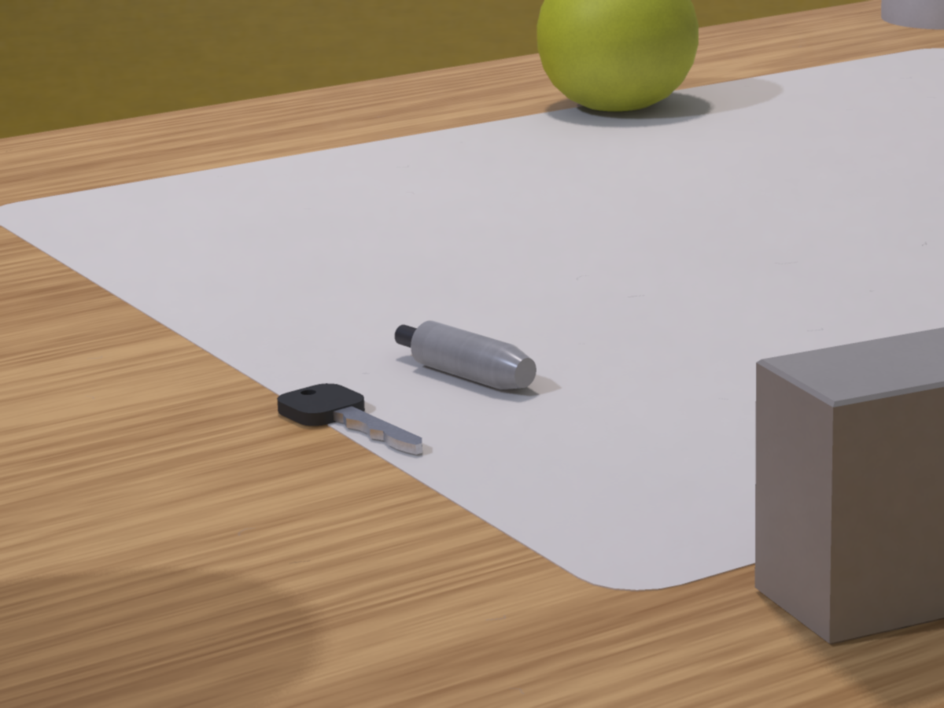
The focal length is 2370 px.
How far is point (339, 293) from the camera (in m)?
0.690
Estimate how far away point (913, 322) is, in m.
0.646
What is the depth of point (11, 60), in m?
4.183
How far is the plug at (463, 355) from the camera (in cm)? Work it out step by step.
Physical size ≈ 1.2 cm
Edge pixels: (458, 375), (471, 332)
Apparent size = √((471 - 458)² + (375 - 332)²) = 45 px
Distance = focal length × physical size / apparent size = 2370 × 1.2 / 45 = 63.2 cm
